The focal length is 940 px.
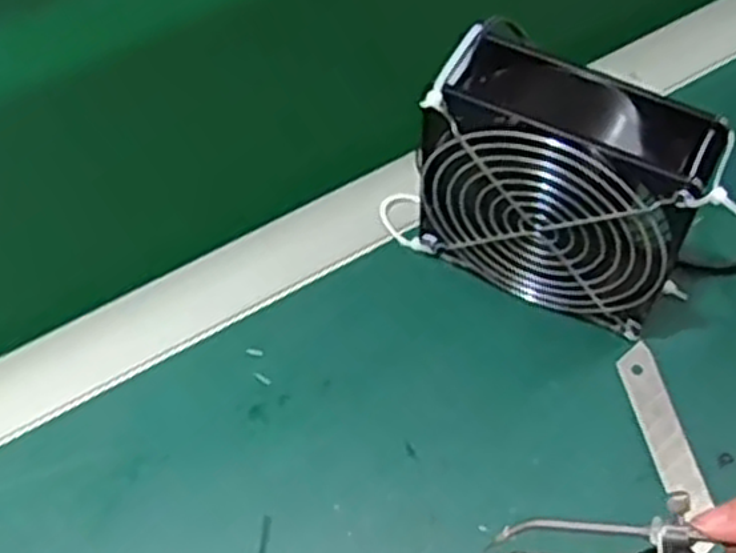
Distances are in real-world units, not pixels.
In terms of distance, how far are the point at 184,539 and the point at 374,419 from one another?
98mm

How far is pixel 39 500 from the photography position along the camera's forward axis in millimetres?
421

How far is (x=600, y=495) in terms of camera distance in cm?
40.9

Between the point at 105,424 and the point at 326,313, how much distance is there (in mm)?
114

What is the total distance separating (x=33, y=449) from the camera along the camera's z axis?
0.435 meters

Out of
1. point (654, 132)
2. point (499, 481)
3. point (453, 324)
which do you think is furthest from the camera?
point (453, 324)

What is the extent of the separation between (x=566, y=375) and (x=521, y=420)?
0.105 feet

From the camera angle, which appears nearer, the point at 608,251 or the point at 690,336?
the point at 608,251

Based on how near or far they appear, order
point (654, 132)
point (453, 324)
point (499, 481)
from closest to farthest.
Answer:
1. point (654, 132)
2. point (499, 481)
3. point (453, 324)

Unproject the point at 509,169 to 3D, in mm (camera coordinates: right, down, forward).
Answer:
(59, -45, 395)

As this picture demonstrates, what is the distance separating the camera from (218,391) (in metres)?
0.448

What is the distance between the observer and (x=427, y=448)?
16.87 inches

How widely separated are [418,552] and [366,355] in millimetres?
99

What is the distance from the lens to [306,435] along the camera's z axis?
435 mm

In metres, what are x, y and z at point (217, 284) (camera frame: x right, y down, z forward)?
(-0.079, 0.004, 0.509)

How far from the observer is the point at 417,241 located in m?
0.482

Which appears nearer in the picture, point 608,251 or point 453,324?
point 608,251

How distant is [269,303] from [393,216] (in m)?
0.078

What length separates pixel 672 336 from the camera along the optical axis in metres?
0.448

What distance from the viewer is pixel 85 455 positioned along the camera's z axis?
0.432m

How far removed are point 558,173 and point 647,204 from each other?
38 millimetres

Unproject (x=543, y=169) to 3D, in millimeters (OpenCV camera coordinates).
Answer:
(72, -44, 386)
